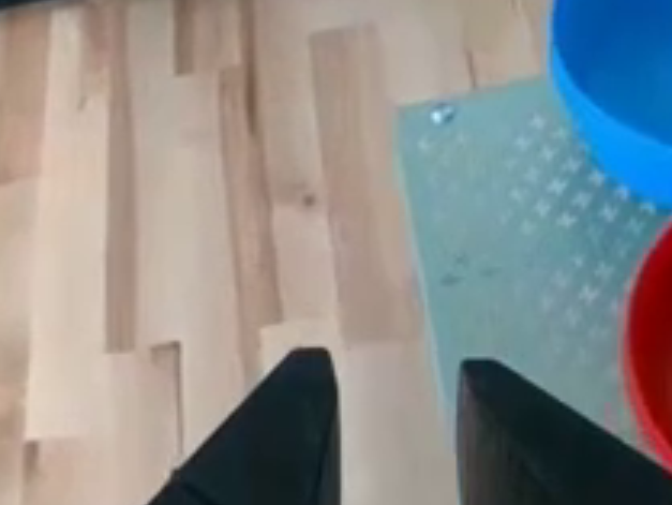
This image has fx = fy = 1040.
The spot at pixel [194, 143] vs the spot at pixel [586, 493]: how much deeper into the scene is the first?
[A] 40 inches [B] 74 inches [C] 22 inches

[C] 22 inches

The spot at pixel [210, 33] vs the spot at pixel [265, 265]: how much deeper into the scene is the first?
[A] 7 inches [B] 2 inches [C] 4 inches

[C] 4 inches

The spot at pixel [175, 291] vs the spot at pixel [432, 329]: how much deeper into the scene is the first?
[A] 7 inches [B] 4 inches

[A] 7 inches

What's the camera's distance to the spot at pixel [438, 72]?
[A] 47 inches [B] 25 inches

[B] 25 inches

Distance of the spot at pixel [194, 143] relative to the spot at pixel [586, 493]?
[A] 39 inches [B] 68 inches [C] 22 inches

[C] 22 inches

